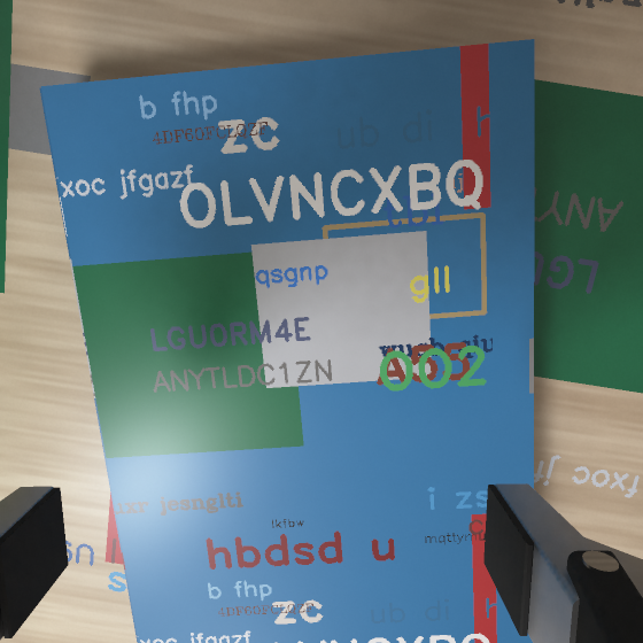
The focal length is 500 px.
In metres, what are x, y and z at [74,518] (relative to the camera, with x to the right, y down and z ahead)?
(-0.086, 0.068, 0.173)

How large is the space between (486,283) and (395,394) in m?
0.040

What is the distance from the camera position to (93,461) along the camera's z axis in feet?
0.553

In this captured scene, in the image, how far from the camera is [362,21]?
0.140 metres

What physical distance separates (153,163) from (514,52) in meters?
0.096

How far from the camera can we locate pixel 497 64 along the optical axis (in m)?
0.124

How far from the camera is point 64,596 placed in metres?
0.179

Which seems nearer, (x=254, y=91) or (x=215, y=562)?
(x=254, y=91)

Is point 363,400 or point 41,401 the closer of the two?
point 363,400

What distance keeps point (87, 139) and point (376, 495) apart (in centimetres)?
12.7

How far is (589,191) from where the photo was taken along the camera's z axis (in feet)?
0.482

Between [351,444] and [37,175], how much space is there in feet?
0.408

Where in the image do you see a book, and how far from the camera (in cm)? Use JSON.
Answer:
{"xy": [308, 337], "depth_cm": 13.9}

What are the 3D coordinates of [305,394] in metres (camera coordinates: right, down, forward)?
(-0.004, 0.021, 0.143)

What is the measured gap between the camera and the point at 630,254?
15.0 cm

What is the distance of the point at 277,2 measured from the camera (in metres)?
0.140

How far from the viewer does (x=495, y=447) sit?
0.473 ft
